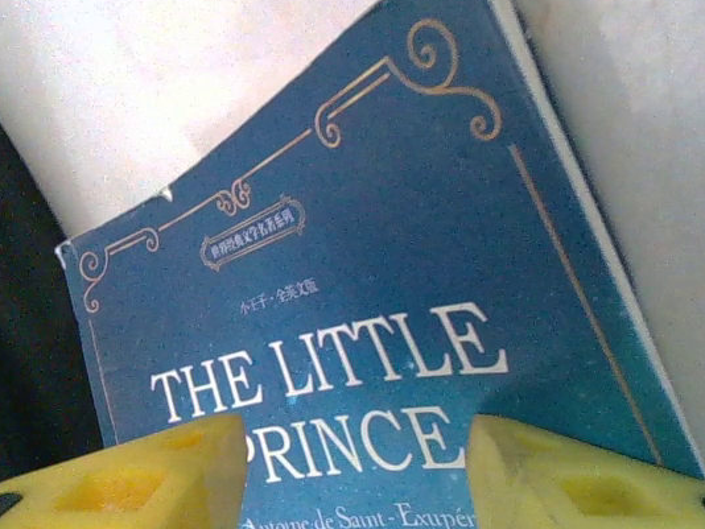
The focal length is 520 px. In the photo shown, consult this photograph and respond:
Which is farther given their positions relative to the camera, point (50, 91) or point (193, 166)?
point (50, 91)

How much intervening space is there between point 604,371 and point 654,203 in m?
0.03

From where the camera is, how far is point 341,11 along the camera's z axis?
0.281ft

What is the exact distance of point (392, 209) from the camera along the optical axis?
88 millimetres

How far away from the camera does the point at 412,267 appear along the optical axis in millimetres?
89

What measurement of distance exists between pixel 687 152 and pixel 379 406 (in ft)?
0.23

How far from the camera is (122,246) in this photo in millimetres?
140

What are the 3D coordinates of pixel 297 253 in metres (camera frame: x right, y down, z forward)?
(-0.011, -0.002, 0.104)

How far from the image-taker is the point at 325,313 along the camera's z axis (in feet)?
0.34

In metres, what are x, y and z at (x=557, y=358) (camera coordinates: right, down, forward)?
(0.031, 0.014, 0.079)

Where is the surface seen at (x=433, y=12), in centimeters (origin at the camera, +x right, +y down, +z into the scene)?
(1.1, -3.6, 7.2)

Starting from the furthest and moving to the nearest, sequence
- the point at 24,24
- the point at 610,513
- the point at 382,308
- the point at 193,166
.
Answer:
the point at 24,24
the point at 193,166
the point at 382,308
the point at 610,513

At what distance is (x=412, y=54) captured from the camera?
0.08 metres

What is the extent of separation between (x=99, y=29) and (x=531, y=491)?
0.472ft

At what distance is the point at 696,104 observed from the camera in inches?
2.36

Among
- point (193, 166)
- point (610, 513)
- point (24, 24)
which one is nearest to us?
point (610, 513)

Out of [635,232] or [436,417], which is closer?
[635,232]

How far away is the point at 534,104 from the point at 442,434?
2.36 inches

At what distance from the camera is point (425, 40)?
75 mm

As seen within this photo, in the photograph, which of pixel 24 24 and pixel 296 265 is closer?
pixel 296 265

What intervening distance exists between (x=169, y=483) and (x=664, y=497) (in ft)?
0.21

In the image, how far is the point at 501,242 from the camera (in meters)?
0.08
